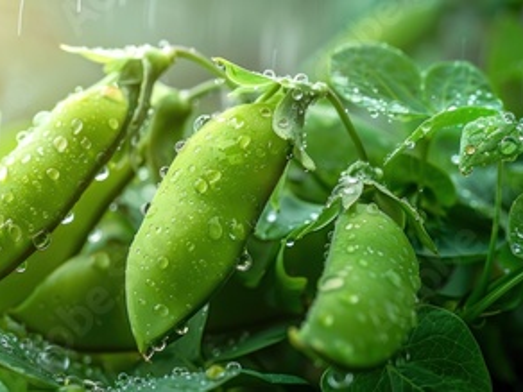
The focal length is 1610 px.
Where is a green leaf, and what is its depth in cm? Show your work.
Pixel: (441, 124)
Edges: (384, 160), (495, 110)
Apparent size = √((495 - 384)² + (160 - 110)²) = 122 px
Actual size ≈ 3.0 cm
Depth = focal length · actual size / apparent size = 1610 · 3.0 / 122 = 39.6 cm
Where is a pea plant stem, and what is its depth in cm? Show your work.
Pixel: (491, 242)
Edges: (466, 310), (504, 165)
Apparent size = √((504 - 466)² + (310 - 165)²) = 150 px
Actual size ≈ 3.8 cm
Depth = focal length · actual size / apparent size = 1610 · 3.8 / 150 = 40.8 cm
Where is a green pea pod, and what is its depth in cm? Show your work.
Pixel: (201, 219)
Edges: (137, 346), (264, 104)
Apparent size = √((264 - 137)² + (346 - 104)²) = 273 px
Actual size ≈ 6.1 cm
Depth = focal length · actual size / apparent size = 1610 · 6.1 / 273 = 36.0 cm
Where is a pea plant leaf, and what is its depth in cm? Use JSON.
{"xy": [27, 355], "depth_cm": 39.2}
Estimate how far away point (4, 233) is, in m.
0.374
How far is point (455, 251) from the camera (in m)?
0.424
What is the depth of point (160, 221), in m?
0.363
